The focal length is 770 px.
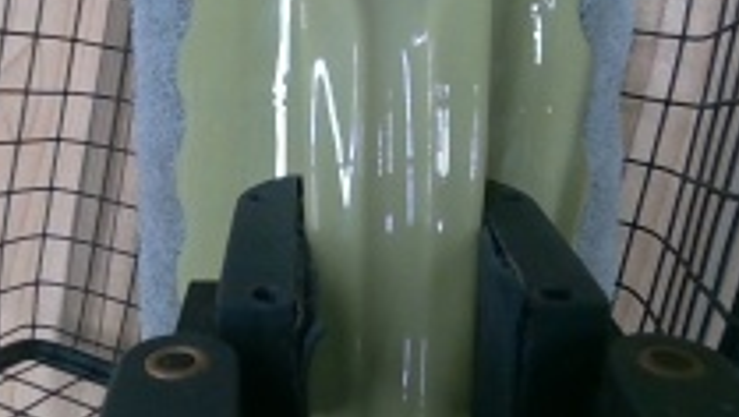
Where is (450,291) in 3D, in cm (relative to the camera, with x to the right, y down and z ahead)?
(0.9, 0.9, 8.9)

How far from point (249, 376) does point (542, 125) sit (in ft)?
0.17

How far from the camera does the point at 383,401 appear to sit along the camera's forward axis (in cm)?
8.9

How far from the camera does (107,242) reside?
7.92 inches

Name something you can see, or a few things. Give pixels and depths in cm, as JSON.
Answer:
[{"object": "pale green scrubber", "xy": [383, 153], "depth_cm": 8.7}]

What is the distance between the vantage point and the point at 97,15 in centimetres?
19.4

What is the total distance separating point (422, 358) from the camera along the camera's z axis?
8.9 cm

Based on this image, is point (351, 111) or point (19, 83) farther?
point (19, 83)

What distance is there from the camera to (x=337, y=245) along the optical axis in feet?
0.29

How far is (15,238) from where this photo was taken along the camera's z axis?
20.7cm

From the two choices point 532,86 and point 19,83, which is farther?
point 19,83

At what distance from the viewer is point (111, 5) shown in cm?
19.3

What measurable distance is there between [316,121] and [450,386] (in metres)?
0.03

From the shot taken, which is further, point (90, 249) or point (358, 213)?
point (90, 249)

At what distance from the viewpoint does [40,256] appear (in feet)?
0.68

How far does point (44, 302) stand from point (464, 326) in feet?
0.51

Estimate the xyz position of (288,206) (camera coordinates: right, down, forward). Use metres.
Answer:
(-0.010, 0.000, 0.091)
